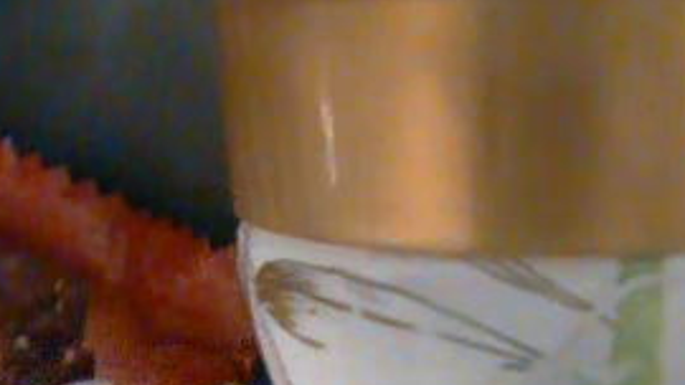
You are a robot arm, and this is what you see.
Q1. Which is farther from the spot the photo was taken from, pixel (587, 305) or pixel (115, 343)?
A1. Pixel (115, 343) is deeper.

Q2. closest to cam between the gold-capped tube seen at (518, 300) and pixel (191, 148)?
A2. The gold-capped tube seen at (518, 300) is nearer the lens.

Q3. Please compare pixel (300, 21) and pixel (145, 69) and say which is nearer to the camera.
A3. pixel (300, 21)

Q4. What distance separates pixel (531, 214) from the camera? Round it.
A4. I'd estimate 3 inches.

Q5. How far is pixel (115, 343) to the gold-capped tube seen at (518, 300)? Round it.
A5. 3 inches or so.

